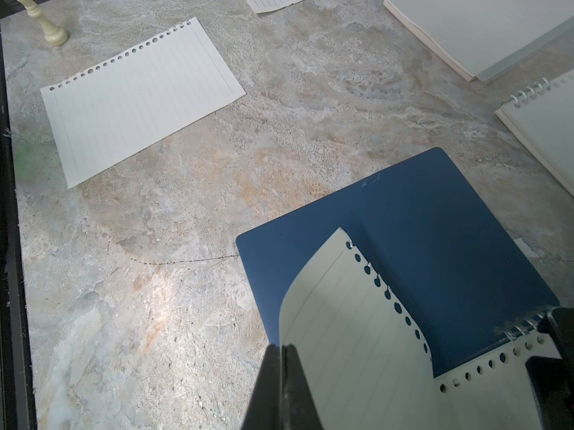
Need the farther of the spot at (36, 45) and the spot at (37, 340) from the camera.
The spot at (36, 45).

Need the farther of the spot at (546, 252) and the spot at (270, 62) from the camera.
The spot at (270, 62).

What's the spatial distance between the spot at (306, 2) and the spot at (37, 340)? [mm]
About 451 millimeters.

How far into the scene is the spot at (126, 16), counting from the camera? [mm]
About 343 millimeters.

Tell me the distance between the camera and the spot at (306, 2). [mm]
About 341 millimeters.

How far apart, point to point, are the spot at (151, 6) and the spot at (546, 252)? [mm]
About 520 millimeters.

